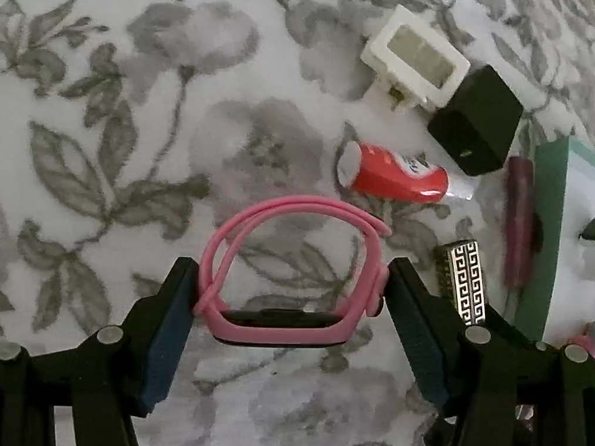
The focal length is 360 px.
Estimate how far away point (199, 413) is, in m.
0.138
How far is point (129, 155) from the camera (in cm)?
15.3
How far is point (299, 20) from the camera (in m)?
0.186
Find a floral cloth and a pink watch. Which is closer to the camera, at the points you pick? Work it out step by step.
Floral cloth: at (93, 32), depth: about 15.8 cm
Pink watch: at (266, 326), depth: about 10.5 cm
Comparison: 10.5 < 15.8
Closer to the camera: pink watch
